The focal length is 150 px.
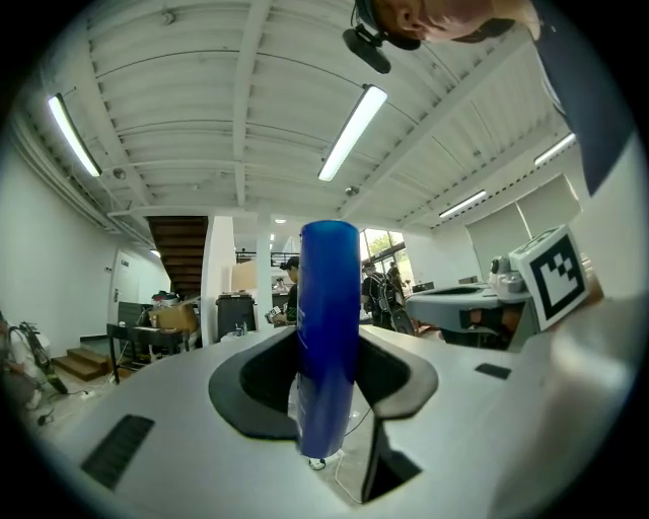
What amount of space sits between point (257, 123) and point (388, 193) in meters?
2.432

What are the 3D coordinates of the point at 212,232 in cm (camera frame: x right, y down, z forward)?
(-182.5, -34.1, 217.3)

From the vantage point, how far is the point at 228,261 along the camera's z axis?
3486mm

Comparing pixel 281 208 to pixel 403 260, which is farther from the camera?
pixel 403 260

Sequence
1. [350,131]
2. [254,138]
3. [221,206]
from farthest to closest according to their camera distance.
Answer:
[221,206], [254,138], [350,131]

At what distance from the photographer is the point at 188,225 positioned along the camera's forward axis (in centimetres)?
234.3

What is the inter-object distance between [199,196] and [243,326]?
212.7cm

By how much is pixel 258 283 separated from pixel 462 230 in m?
5.469

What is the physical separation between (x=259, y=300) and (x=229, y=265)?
7.370 feet

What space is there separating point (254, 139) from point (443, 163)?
281.3cm

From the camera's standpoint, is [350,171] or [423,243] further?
[423,243]

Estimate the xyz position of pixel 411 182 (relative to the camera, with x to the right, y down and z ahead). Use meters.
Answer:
(1.589, -1.278, 2.393)

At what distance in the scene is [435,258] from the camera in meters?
4.369

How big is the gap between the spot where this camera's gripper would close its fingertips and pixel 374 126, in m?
2.072

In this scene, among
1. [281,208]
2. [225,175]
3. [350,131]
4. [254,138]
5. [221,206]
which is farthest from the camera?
[281,208]

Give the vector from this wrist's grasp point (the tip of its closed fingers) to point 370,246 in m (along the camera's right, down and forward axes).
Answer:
(1.864, -0.314, 5.773)

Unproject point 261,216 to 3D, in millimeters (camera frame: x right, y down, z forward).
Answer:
(-1023, -608, 2363)

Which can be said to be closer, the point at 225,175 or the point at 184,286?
the point at 225,175

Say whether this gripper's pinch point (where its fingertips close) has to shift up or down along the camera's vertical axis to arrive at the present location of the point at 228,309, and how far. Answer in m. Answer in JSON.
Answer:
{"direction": "down", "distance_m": 0.789}

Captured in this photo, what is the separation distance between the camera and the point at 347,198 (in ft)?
9.011

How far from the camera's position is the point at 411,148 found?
4.845ft

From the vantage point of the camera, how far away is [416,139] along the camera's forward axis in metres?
1.378

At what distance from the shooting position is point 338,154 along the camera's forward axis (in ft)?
4.714

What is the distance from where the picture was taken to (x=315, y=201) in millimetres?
2729

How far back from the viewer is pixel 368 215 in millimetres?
3402

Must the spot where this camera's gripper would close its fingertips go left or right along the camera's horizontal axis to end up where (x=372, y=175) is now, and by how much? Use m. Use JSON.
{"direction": "right", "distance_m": 0.739}

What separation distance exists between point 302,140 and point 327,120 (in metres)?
0.370
